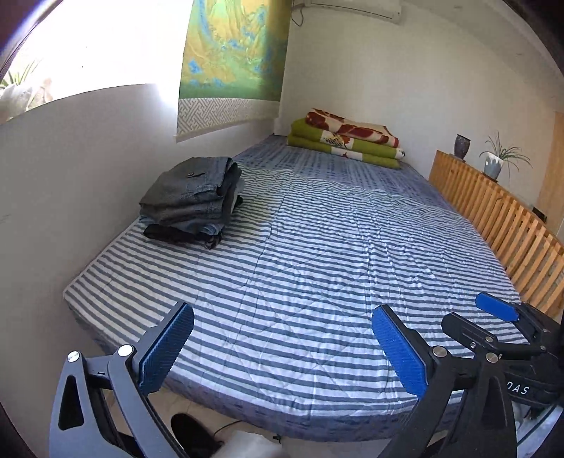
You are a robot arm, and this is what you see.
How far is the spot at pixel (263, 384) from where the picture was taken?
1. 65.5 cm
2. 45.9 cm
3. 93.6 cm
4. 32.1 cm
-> 4
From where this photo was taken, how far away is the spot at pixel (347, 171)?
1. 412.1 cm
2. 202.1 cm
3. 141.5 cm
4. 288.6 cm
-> 3
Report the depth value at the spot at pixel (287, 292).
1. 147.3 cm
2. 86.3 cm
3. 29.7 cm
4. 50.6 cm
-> 4
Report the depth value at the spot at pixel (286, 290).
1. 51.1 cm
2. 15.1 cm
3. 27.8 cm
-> 1
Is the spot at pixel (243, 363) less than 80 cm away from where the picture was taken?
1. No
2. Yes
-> 2
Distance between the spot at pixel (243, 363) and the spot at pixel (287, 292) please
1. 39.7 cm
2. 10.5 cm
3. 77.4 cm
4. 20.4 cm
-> 4
